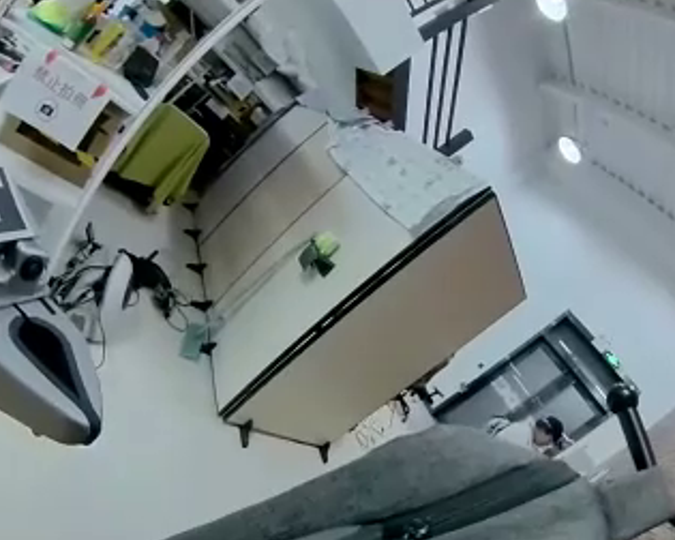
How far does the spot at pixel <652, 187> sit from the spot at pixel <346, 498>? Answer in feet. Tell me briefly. Just about 16.3 ft.
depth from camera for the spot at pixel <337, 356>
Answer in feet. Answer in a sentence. I'd say 5.0 ft.
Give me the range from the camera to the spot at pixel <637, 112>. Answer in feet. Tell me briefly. 9.3 ft or so.
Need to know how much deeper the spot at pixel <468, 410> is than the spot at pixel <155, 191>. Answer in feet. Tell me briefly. Around 4.4 ft, I think.
